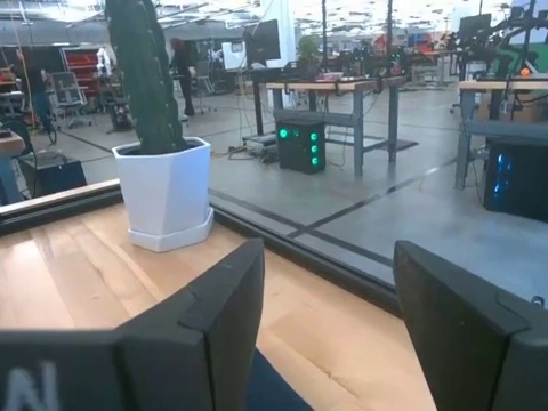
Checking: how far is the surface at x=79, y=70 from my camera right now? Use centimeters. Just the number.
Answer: 410.1
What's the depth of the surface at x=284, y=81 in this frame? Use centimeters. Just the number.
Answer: 321.0
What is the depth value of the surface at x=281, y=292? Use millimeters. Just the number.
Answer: 431
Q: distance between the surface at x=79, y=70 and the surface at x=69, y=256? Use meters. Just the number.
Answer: 4.255
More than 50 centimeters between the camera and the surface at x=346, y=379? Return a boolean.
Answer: False
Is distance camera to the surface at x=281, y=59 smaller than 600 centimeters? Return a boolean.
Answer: True
